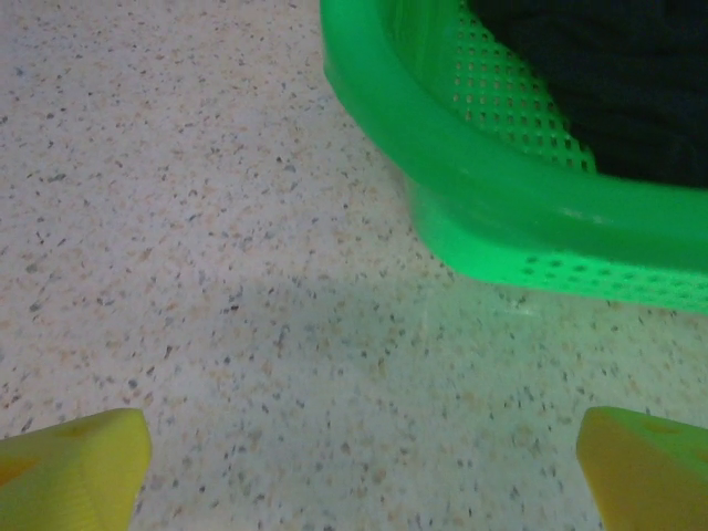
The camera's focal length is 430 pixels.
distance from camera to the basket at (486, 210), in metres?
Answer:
Roughly 0.081 metres.
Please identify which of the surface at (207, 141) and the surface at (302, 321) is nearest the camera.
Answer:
The surface at (302, 321).
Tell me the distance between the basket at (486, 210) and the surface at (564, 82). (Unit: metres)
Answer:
Roughly 0.148 metres.
